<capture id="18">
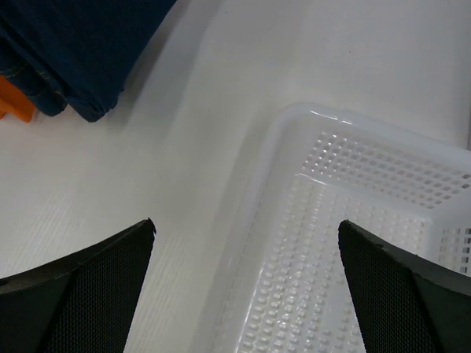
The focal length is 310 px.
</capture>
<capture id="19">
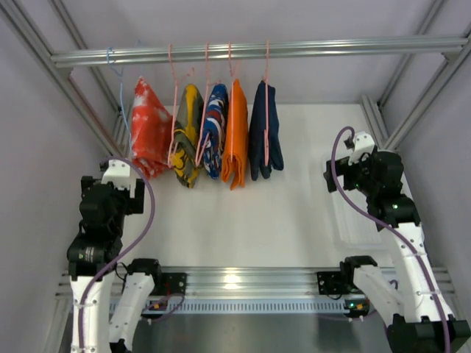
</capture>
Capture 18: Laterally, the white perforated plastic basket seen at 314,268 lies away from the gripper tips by 77 millimeters to the right.
